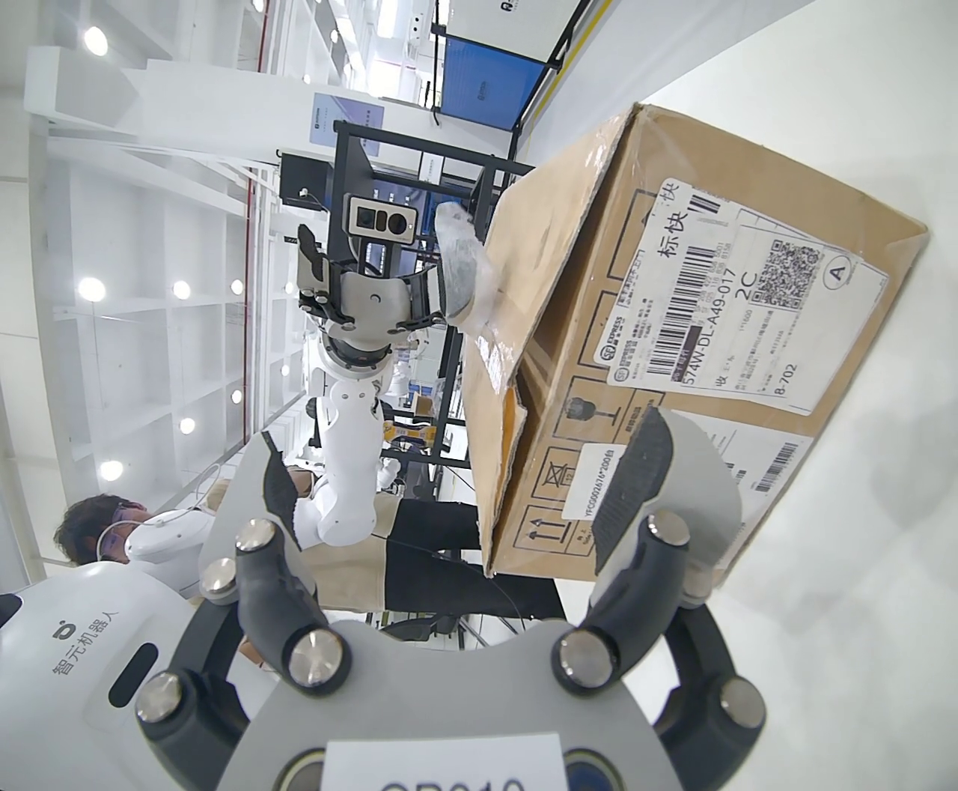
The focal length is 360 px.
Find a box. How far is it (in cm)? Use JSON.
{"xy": [676, 264], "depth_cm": 14.8}
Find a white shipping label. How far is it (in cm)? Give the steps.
Location: (730, 303)
Opposite edges: (709, 395), (778, 222)
Span in pixels = √((778 - 709)² + (395 - 222)²) = 186 px
Actual span ≈ 8.0 cm
Depth = focal length · actual span / span in pixels = 360 · 8.0 / 186 = 15.5 cm
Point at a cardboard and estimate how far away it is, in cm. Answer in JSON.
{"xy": [566, 229], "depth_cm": 15.5}
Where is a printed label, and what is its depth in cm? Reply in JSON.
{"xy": [596, 462], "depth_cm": 18.7}
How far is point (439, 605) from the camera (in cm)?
95.4
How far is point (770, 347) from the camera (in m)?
0.167
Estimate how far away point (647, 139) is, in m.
0.128
